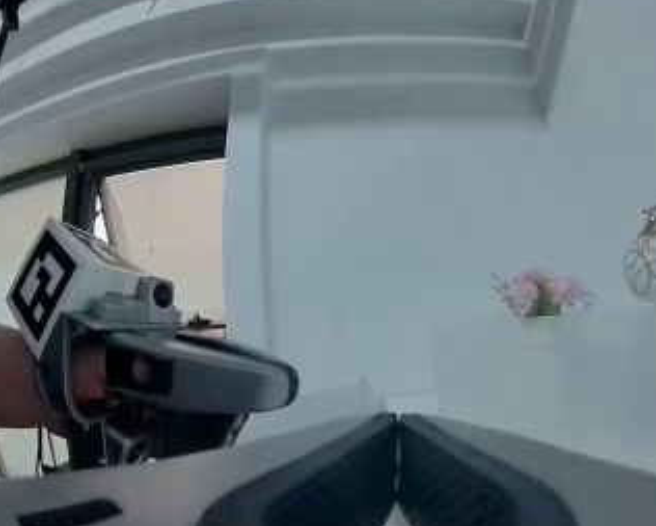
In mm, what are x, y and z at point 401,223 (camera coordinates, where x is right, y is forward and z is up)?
(208, 874, 114)

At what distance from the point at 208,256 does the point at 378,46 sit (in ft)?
3.58

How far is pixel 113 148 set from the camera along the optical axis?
1.32 m

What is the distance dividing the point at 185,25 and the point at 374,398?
136.5cm

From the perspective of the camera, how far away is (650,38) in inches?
13.62

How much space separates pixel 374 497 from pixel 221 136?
1398 mm

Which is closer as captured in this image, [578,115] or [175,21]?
[578,115]

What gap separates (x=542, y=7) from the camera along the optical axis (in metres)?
0.70

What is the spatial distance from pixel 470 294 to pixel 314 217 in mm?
502

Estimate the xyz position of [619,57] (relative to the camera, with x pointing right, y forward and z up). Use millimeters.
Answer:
(646, 449, 495)

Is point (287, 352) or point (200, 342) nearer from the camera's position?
point (200, 342)

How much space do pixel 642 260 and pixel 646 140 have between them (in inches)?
12.65

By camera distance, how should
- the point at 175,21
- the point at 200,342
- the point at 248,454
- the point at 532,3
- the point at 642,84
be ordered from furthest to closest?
1. the point at 175,21
2. the point at 532,3
3. the point at 642,84
4. the point at 200,342
5. the point at 248,454

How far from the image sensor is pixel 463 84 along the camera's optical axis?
2.942 ft

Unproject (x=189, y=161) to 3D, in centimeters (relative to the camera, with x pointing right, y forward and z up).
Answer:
(-60.7, 132.0, 43.3)

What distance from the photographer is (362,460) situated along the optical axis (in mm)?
82

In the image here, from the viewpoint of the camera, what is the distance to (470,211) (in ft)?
2.79

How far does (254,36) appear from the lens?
1.02m

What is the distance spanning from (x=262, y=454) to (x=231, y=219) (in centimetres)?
88.3

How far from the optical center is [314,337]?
875mm

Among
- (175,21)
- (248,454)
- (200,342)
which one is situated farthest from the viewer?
(175,21)

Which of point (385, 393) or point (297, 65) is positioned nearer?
point (385, 393)

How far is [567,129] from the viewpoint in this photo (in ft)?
2.34
